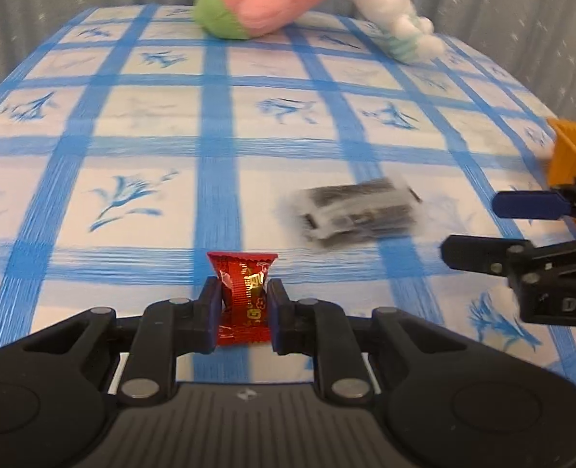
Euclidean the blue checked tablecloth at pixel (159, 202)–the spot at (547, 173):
41 cm
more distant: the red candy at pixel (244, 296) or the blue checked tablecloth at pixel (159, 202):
the blue checked tablecloth
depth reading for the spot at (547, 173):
34 cm
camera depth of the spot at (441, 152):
31 cm
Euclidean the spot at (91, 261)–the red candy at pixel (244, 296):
10 cm
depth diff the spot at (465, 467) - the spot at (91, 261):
-14 cm
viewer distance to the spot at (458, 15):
66 cm
